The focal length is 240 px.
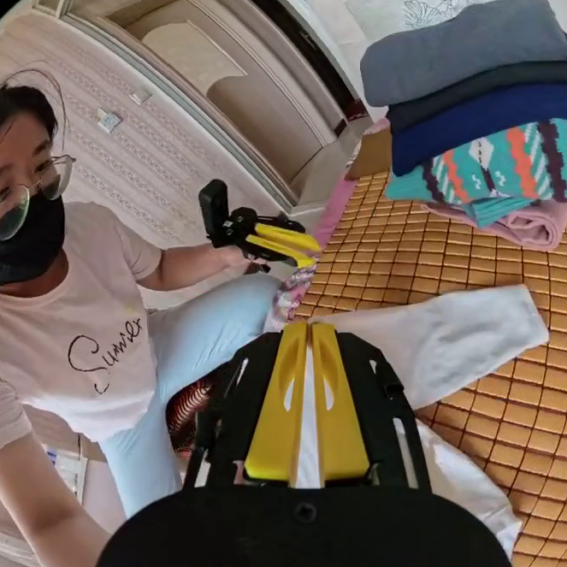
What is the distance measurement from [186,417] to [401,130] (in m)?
0.89

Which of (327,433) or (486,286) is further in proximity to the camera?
(486,286)

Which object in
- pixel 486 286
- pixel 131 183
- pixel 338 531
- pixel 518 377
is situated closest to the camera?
pixel 338 531

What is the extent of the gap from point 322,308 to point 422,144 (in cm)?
32.7

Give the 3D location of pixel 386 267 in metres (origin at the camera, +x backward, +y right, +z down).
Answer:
(-0.402, 0.182, -0.033)

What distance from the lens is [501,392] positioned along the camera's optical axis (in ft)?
0.65

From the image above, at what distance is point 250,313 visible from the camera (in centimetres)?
56.8

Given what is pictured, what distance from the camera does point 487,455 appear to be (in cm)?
17.0

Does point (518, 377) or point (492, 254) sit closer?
point (518, 377)

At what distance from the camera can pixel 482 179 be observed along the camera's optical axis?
231mm

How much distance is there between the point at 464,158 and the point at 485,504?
17.19 inches

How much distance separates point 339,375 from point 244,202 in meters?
1.68

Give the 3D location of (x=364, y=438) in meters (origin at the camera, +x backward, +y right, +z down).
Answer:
(-0.057, 0.023, 0.044)

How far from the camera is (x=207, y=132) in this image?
140.1 centimetres

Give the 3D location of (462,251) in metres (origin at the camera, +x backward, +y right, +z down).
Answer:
(-0.325, 0.287, -0.064)

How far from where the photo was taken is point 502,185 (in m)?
0.21

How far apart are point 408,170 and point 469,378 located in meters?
0.32

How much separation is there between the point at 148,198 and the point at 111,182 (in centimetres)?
23.3

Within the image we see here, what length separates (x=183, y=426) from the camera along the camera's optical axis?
649 mm

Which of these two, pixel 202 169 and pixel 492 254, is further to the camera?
pixel 202 169

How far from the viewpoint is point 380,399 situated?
68mm

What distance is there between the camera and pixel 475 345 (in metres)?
0.24

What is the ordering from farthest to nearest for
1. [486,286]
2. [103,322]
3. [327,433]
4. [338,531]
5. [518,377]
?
[103,322], [486,286], [518,377], [327,433], [338,531]
